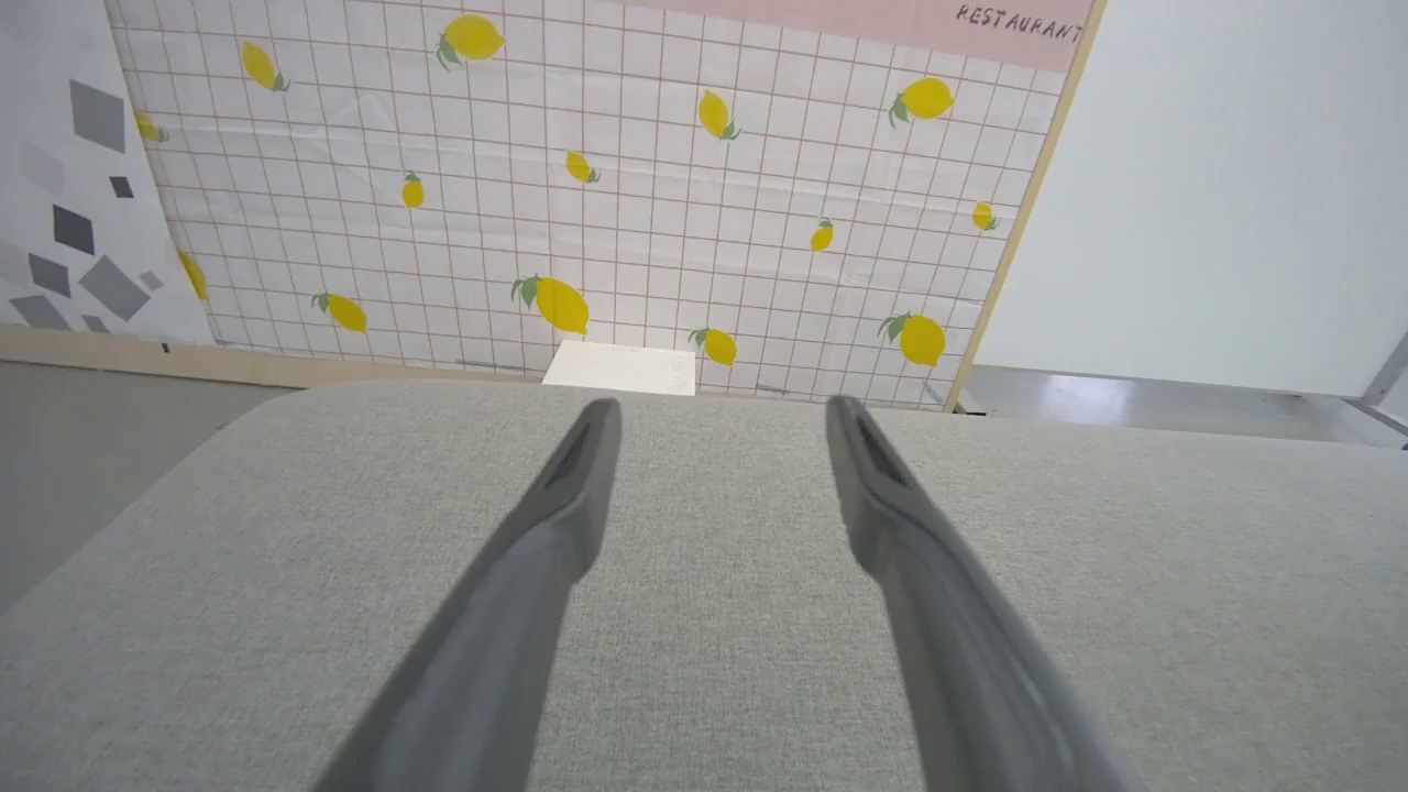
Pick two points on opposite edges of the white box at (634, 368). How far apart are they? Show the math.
Actual size ≈ 22.3 cm
Edge pixels: (552, 361), (696, 374)
Apparent size = sqrt((696 - 552)^2 + (374 - 361)^2) = 145 px
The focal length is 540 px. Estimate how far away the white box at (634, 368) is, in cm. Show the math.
Depth = focal length * actual size / apparent size = 540 * 22.3 / 145 = 83.0 cm
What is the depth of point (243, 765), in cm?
16.2
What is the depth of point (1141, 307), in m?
1.079
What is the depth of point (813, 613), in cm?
22.6
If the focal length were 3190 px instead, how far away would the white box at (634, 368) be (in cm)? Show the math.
Depth = focal length * actual size / apparent size = 3190 * 22.3 / 145 = 490.6 cm
